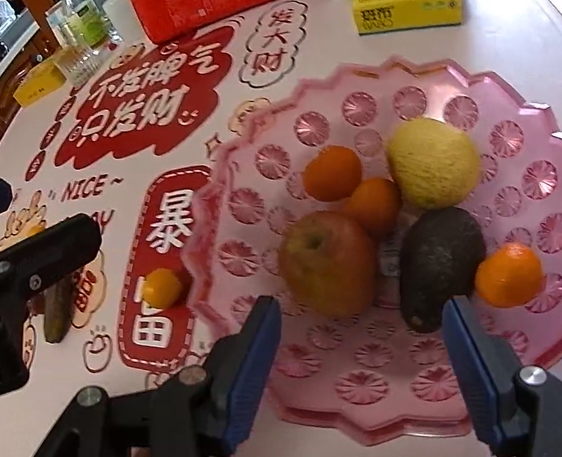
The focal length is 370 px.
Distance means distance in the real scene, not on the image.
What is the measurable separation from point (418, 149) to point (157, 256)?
0.849 feet

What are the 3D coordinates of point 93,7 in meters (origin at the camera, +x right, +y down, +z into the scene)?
(-0.443, -0.458, 0.628)

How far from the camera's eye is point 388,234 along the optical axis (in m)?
0.257

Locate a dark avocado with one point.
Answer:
(440, 263)

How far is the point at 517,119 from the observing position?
221 millimetres

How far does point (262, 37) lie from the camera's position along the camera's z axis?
1.583 feet

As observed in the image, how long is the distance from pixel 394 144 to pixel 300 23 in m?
0.341

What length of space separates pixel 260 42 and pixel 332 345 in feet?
1.381

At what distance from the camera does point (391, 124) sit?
28.8cm

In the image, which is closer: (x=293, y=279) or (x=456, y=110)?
(x=293, y=279)

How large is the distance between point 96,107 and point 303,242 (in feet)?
1.685

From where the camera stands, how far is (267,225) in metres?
0.281

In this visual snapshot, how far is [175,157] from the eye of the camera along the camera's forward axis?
40.8 cm

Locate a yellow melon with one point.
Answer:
(434, 162)

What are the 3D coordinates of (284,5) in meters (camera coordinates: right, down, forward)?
(-0.011, -0.353, 0.515)

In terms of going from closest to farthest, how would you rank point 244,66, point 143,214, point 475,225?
1. point 475,225
2. point 143,214
3. point 244,66

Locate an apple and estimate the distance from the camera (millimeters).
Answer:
(328, 263), 213 millimeters

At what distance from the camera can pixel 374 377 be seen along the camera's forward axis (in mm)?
196

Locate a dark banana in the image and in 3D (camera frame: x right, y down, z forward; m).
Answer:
(57,308), at (-0.245, 0.086, 0.338)

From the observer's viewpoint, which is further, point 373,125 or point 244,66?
point 244,66

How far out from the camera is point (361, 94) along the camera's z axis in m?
0.287
